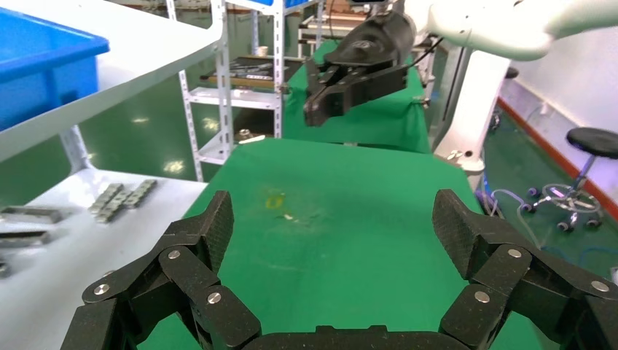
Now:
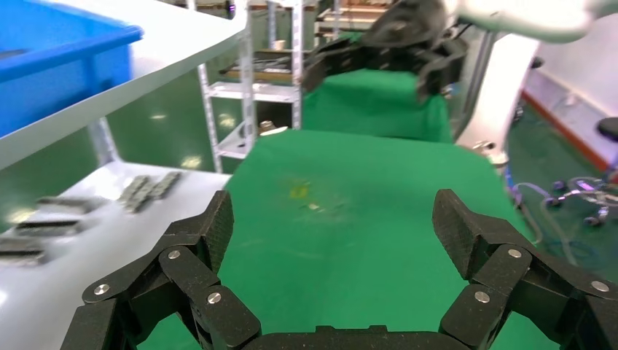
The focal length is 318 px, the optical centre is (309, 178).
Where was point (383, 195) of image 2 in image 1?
[359, 205]
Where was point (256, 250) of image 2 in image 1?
[229, 262]
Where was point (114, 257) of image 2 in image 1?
[83, 269]
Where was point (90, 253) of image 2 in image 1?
[57, 265]
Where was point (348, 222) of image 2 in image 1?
[323, 233]
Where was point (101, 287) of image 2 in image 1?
on the gripper
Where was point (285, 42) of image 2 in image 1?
[268, 48]
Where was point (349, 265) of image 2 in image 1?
[322, 276]
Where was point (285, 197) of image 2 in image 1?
[261, 208]
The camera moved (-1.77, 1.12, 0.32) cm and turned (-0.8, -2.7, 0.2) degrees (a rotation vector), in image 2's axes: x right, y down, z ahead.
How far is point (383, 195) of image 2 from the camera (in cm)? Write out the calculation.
Same point in image 1: (359, 205)
Lens distortion: small
Corrected for the turn = (359, 205) rotated by (0.8, 2.7, -0.2) degrees = (375, 201)
Shift in x = 375 − 383 = -8 px, too small to triangulate
Depth ≈ 63.2 cm
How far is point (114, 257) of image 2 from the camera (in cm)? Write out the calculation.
Same point in image 1: (83, 269)
Lens distortion: small
Corrected for the turn = (83, 269) rotated by (0.8, 2.7, -0.2) degrees = (106, 262)
Shift in x = 106 − 114 = -8 px, too small to triangulate
Depth ≈ 59.6 cm
